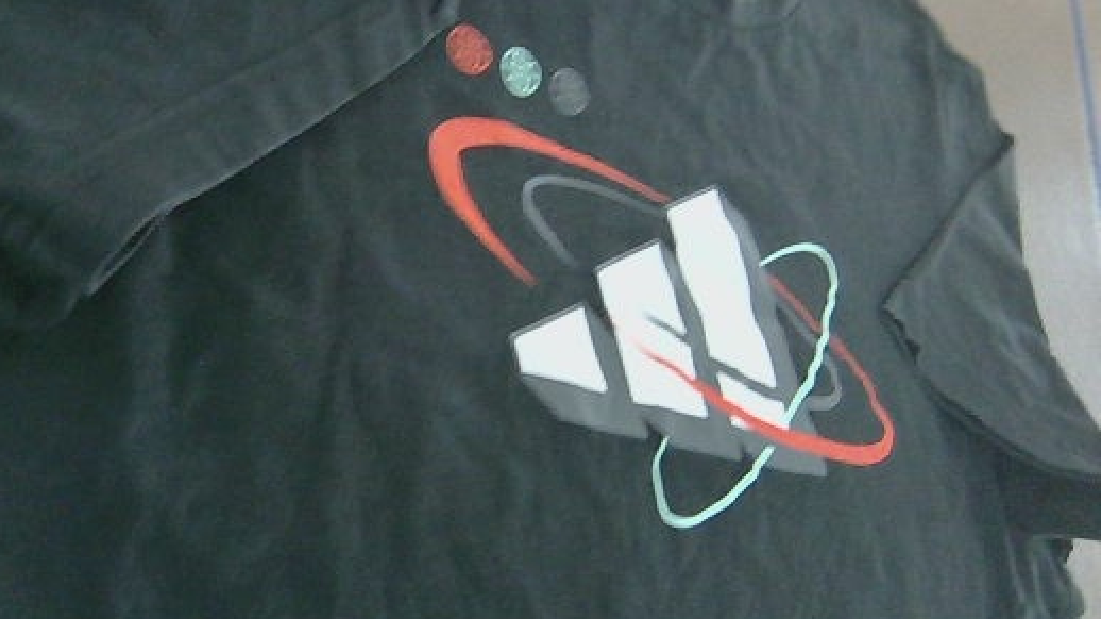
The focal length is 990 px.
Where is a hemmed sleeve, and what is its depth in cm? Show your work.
Pixel: (961, 309)
Edge pixels: (945, 225), (1043, 533)
Size in pixels = sqrt((1043 - 945)^2 + (533 - 225)^2) = 323 px
Physical size: about 16.8 cm
Distance from the camera = focal length * physical size / size in pixels = 990 * 16.8 / 323 = 51.5 cm
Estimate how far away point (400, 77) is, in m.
0.341
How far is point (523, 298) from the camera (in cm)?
35.4
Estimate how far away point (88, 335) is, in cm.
26.8
